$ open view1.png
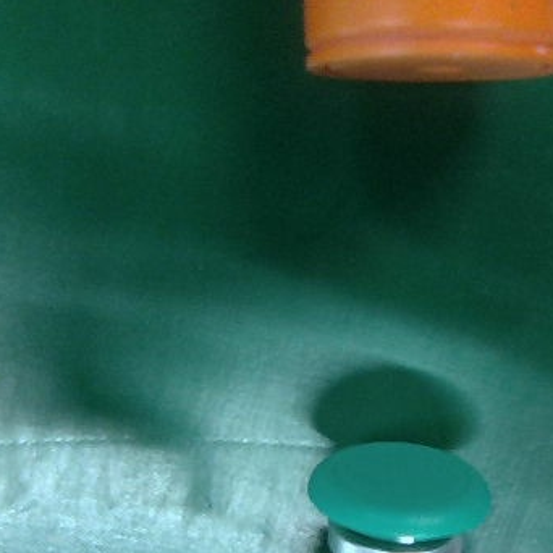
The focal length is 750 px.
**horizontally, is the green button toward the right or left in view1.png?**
Right

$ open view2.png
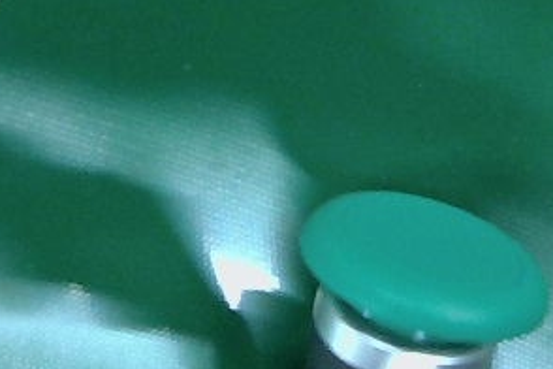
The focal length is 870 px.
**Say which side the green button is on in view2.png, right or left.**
Right

